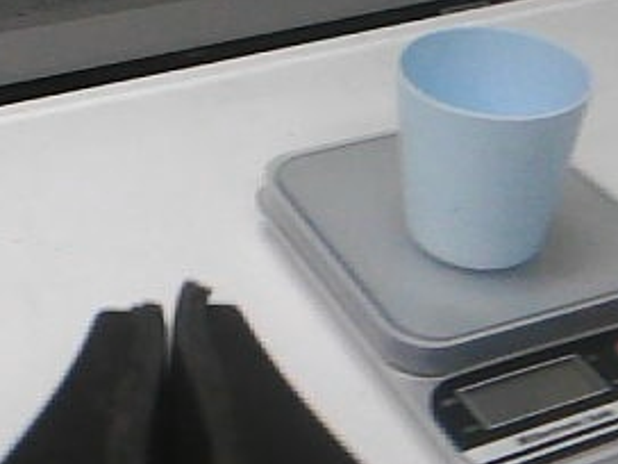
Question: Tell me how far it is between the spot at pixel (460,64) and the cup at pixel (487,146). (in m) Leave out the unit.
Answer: 0.06

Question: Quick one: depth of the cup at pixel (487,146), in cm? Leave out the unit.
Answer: 44

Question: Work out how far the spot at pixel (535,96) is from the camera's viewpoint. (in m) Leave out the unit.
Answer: 0.49

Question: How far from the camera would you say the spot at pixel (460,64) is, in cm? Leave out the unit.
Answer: 49

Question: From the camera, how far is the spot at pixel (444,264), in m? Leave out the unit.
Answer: 0.49

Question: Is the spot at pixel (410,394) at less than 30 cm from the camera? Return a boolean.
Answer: False

